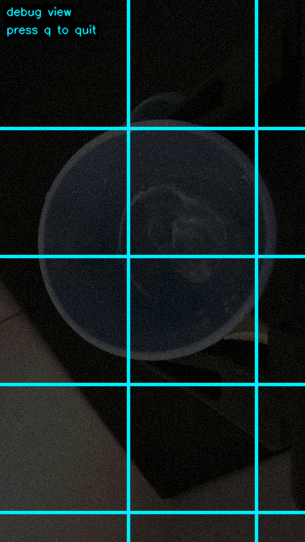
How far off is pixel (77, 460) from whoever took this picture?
39.3 cm
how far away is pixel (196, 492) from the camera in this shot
44.0 cm
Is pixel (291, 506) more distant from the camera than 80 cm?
no
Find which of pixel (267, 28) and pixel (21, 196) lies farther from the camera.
pixel (21, 196)
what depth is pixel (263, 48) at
6.6 cm
